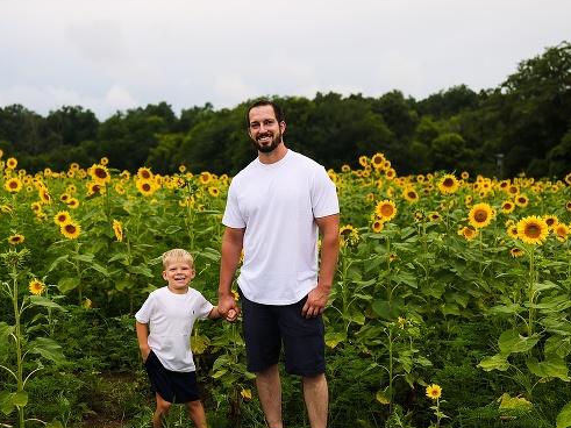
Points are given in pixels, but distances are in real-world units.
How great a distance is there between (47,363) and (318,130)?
159ft

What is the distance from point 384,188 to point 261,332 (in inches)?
191

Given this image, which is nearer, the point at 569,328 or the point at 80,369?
the point at 569,328

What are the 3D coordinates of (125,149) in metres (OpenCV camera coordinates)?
(-15.74, -6.32, 63.76)

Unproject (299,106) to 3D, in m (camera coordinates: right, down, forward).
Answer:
(1.11, -8.78, 53.85)

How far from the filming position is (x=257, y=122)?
135 inches

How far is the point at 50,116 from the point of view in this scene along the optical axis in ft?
238

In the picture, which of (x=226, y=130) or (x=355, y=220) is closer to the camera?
(x=355, y=220)

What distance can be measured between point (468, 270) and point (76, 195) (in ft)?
15.8

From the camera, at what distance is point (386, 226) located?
16.0 ft

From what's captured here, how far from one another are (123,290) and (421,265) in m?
2.34

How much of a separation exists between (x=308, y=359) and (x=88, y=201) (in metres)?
3.70

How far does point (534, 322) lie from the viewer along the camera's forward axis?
3904 mm

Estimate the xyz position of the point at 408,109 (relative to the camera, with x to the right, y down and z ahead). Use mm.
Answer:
(11311, -9564, 61074)

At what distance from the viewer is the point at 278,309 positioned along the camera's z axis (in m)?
3.46

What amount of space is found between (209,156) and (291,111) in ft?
26.1

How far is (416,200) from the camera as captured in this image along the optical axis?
21.6 feet

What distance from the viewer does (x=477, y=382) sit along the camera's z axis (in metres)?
4.26

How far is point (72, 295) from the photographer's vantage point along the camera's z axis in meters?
5.44

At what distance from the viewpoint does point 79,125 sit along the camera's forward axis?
75.9m

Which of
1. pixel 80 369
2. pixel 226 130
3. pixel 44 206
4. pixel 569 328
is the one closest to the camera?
pixel 569 328

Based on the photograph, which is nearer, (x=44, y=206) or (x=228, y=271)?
(x=228, y=271)

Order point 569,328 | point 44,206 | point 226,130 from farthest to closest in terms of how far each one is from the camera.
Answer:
point 226,130 > point 44,206 > point 569,328
